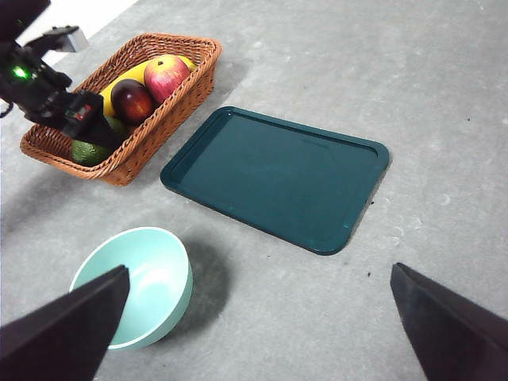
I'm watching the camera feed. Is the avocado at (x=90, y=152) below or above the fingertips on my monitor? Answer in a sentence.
The avocado at (x=90, y=152) appears above the fingertips in the picture.

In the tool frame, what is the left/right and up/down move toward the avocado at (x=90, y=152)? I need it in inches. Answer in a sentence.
The sideways and vertical offset from the gripper's axis to the avocado at (x=90, y=152) is 9.0in left and 2.2in down.

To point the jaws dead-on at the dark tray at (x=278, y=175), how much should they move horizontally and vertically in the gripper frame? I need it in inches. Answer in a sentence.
The in-plane displacement from the gripper axis to the dark tray at (x=278, y=175) amounts to 0.9in right and 2.9in down.

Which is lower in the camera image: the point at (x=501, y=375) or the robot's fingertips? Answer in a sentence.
In the camera image, the point at (x=501, y=375) appears lower than the robot's fingertips.

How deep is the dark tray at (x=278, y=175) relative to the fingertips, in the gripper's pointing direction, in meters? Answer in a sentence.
Along where the gripper points, the separation between its tips and the dark tray at (x=278, y=175) is 0.318m.

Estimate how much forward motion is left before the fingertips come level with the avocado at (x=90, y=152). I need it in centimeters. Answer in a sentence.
Projected onto the approach axis, the distance from the fingertips to the avocado at (x=90, y=152) comes to 36.4cm.

